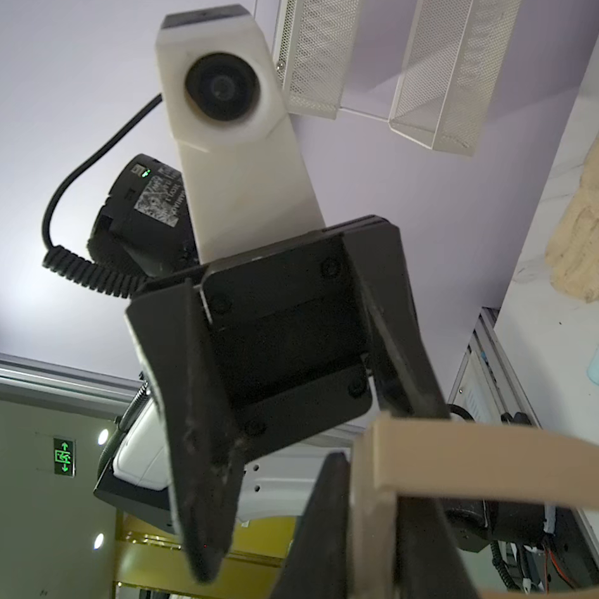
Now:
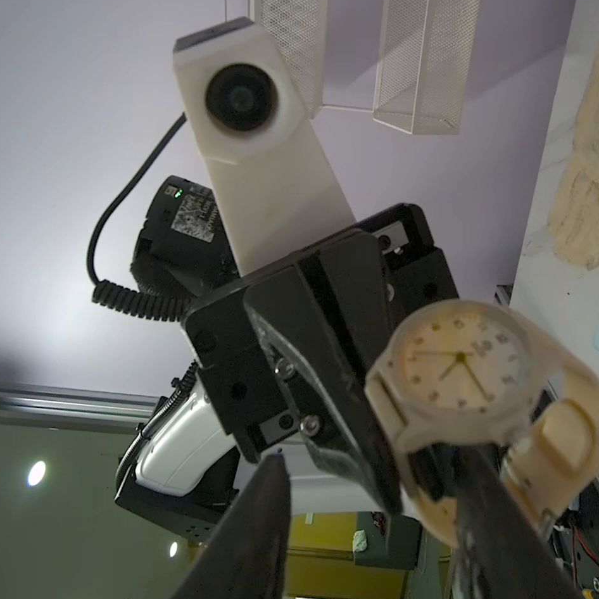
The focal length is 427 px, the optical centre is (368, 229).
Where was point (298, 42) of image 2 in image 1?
[326, 42]
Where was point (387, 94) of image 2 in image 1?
[404, 107]
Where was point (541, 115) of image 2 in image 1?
[546, 149]
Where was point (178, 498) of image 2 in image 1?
[156, 492]
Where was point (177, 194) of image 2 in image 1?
moved
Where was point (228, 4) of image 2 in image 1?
out of view
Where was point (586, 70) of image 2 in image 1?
[598, 114]
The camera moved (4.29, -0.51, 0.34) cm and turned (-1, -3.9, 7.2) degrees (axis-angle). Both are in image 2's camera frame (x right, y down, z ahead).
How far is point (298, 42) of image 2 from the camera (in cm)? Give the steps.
In image 1: (326, 42)
Lens distortion: small, but non-square pixels can throw off triangulation
Estimated depth: about 53.1 cm
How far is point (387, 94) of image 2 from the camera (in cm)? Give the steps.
In image 1: (404, 107)
Lens distortion: small, but non-square pixels can throw off triangulation
Estimated depth: about 57.5 cm
